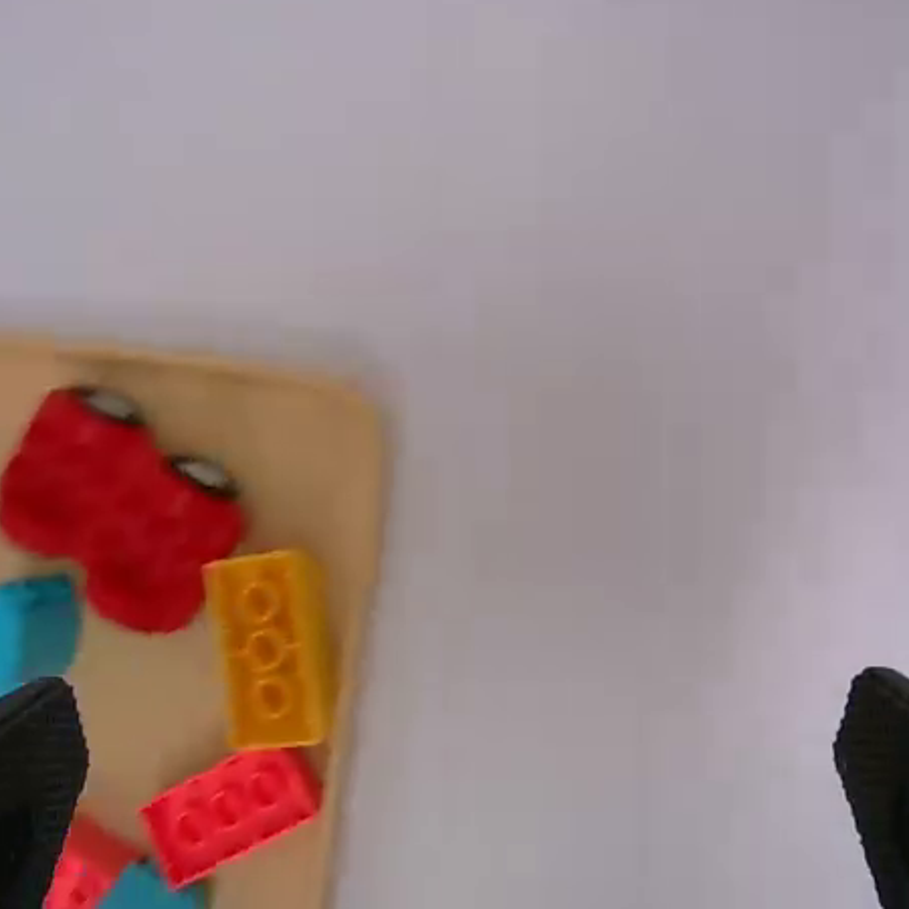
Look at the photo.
Rotate the picture so its right edge becomes the top. Is the teal block located at 23,627 now below or above the red brick located at 231,811?
Answer: below
If a spotlight sweeping sideways lit the red brick located at 231,811 first and then the teal block located at 23,627, which way was it moving, right or left?
Answer: left
The yellow block located at 271,647 sits toward which compass direction, west or east, if this photo was taken with the camera level and looking south?
Answer: east
